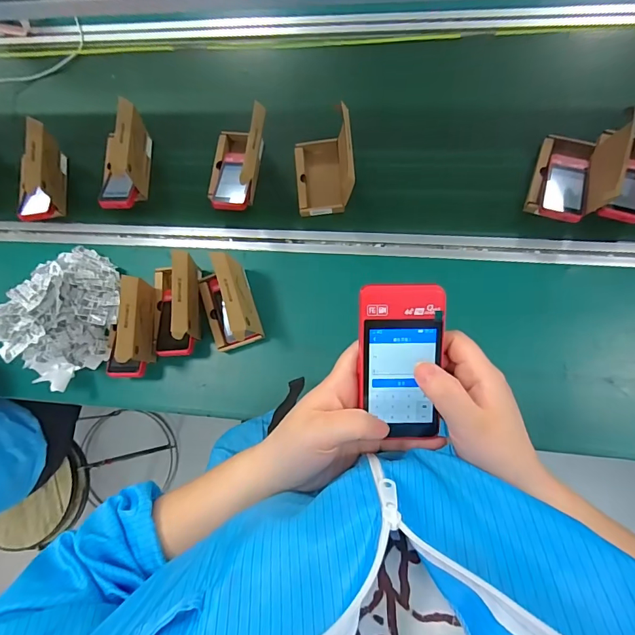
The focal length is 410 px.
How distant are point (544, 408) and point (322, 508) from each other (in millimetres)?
544

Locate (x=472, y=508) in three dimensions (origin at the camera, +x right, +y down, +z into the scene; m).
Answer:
(0.099, 0.121, 0.258)

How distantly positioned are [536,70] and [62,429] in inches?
60.63

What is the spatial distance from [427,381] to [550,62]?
120.5 cm

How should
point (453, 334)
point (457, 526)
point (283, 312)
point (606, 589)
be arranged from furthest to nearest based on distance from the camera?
point (283, 312) > point (453, 334) > point (457, 526) > point (606, 589)

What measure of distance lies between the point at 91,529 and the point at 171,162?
680 millimetres

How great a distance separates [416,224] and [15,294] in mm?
672

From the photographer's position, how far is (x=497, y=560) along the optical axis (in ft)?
0.766

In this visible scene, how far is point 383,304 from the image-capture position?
0.296 metres

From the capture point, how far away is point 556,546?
0.225m

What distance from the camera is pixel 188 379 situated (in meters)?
0.714

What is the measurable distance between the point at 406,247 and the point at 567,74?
0.823 m

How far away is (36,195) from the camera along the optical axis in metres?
0.740

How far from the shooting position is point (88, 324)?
69.1cm

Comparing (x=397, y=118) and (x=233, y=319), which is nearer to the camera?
(x=233, y=319)

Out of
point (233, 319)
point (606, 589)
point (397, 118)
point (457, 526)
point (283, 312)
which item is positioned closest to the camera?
point (606, 589)

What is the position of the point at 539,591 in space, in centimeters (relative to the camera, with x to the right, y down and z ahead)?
(11.8, 14.6, 21.7)

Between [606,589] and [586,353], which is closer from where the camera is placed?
[606,589]

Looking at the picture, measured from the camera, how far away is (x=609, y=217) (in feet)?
2.214

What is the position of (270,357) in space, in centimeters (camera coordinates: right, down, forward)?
(-8.2, 6.8, 69.8)

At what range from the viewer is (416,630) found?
0.218 metres

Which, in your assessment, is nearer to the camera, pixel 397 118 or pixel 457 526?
pixel 457 526

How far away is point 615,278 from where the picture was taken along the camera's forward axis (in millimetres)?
705
